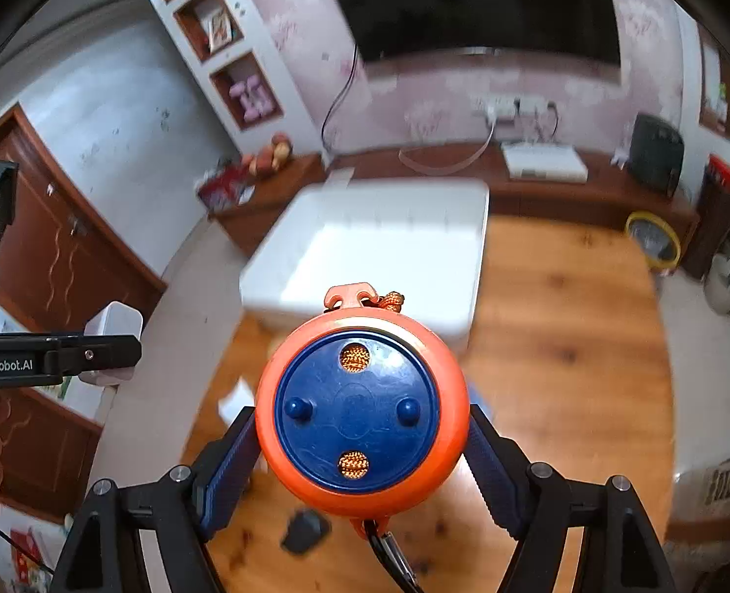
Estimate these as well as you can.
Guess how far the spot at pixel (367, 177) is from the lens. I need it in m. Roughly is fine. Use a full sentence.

Along the camera's viewing axis, the spot at pixel (367, 177) is 1.2 meters out.

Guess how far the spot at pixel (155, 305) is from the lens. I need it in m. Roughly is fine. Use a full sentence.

Along the camera's viewing axis, the spot at pixel (155, 305) is 1.9 meters out.

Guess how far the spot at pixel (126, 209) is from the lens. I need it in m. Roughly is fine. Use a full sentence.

Along the camera's viewing axis, the spot at pixel (126, 209) is 1.6 meters out.

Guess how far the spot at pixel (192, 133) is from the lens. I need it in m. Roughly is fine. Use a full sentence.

Along the camera's viewing axis, the spot at pixel (192, 133) is 2.0 meters out.

